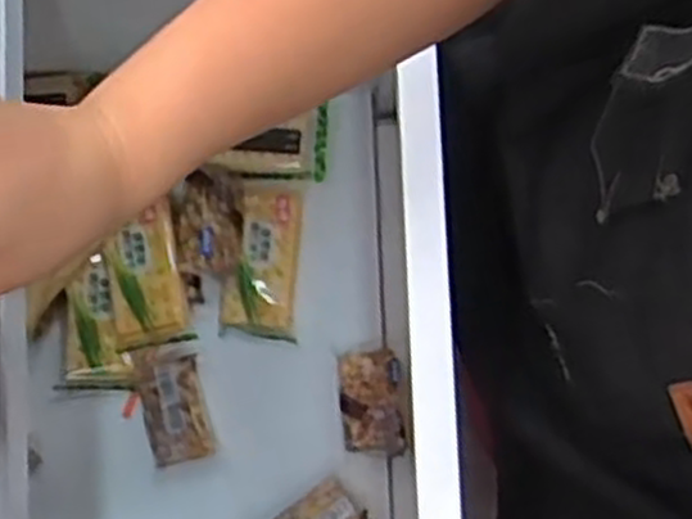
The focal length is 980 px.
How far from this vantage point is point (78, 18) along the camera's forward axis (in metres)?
0.708

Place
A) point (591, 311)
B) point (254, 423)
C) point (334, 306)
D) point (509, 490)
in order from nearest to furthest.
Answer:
1. point (591, 311)
2. point (509, 490)
3. point (254, 423)
4. point (334, 306)

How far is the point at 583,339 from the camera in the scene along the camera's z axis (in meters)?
0.487

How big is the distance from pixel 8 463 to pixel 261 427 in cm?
39.1

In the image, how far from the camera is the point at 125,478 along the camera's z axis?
0.767 m

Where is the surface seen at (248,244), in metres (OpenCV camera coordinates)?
(-0.075, -0.011, 0.757)

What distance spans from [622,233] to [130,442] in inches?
18.17

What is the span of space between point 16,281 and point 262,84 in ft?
0.379

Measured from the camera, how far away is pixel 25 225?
33.3 cm

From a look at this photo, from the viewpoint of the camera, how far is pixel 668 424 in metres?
0.431

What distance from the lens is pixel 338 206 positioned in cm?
98.7

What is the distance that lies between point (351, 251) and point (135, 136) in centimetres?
63.8

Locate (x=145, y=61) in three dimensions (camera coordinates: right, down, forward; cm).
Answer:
(-7.6, -7.6, 37.3)

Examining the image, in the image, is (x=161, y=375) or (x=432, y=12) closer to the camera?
(x=432, y=12)

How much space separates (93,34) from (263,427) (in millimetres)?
348

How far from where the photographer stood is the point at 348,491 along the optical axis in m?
0.733

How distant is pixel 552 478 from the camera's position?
0.535m

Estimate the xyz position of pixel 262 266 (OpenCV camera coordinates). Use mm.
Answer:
(-65, 5, 760)

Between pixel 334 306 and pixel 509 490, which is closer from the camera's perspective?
pixel 509 490

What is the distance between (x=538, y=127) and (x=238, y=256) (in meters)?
0.309

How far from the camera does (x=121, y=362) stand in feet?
2.441

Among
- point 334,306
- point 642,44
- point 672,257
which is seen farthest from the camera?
point 334,306

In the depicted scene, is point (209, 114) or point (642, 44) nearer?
point (642, 44)
